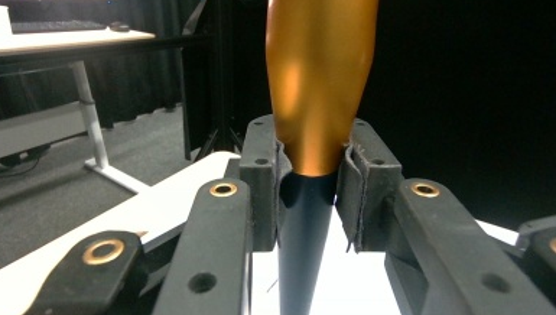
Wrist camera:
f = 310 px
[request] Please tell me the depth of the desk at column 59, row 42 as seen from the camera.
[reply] About 96.7 cm.
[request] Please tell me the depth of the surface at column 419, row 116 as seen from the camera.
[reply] About 104.2 cm.
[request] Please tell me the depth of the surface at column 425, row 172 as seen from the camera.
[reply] About 109.7 cm.
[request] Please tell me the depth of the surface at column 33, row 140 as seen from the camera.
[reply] About 144.1 cm.
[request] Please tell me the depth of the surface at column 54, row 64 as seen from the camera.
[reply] About 88.1 cm.
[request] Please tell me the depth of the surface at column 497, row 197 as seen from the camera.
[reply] About 99.5 cm.
